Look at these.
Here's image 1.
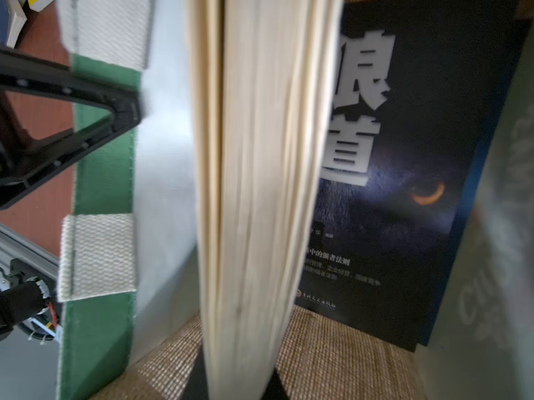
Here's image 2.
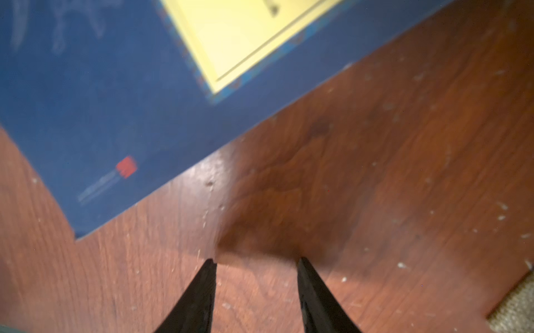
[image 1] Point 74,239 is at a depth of 12 cm.
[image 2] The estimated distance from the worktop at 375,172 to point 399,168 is 1 cm.
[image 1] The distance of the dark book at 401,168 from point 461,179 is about 3 cm.
